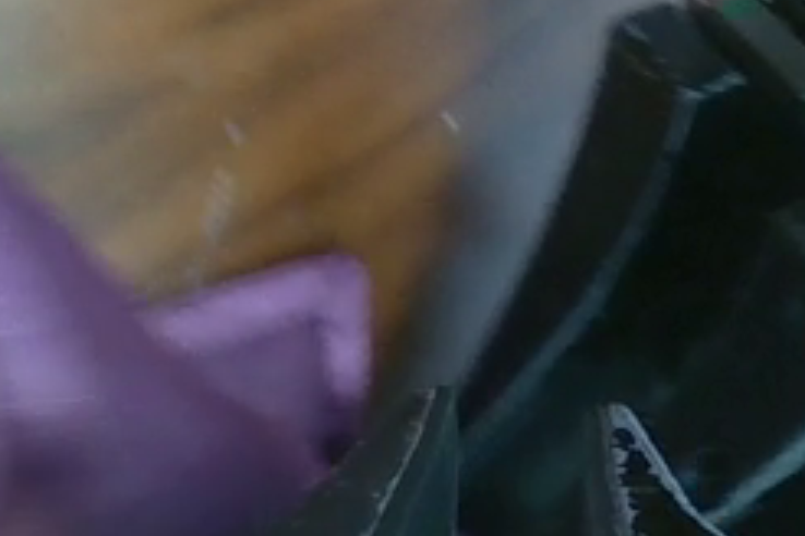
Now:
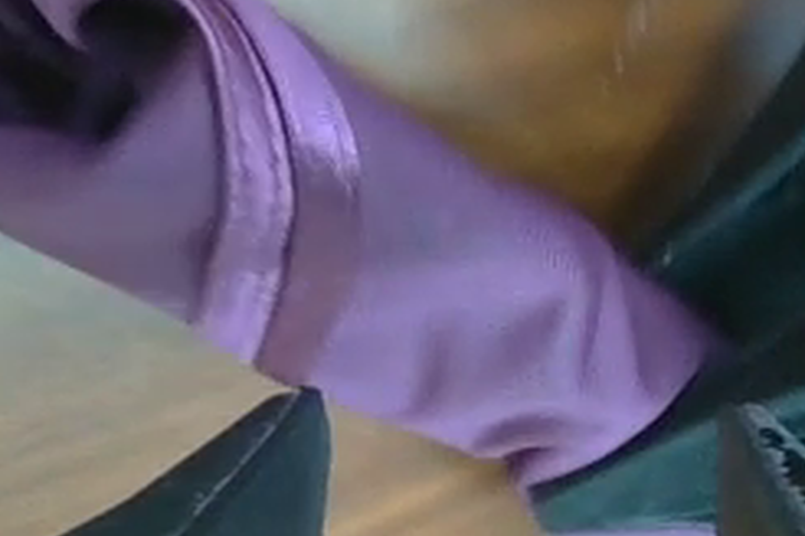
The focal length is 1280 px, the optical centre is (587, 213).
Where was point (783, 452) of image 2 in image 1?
on the gripper
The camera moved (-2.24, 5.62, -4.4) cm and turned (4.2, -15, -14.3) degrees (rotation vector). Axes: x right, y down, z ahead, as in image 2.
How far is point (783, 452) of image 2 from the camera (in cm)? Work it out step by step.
Same point in image 1: it moves with the camera, so can't triangulate
Depth by eye ≈ 12.3 cm
